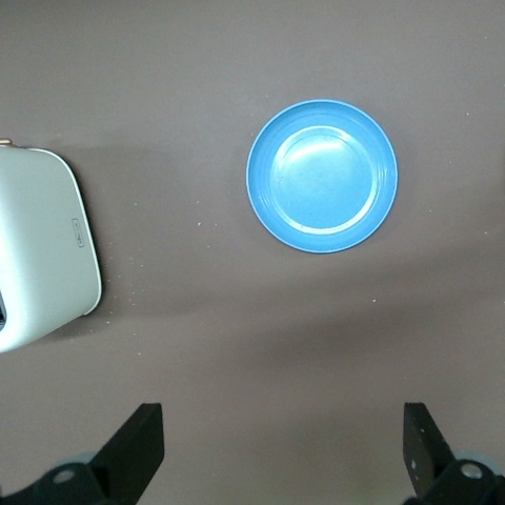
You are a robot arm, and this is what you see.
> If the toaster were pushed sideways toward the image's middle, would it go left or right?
right
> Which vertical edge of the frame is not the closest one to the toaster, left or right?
right
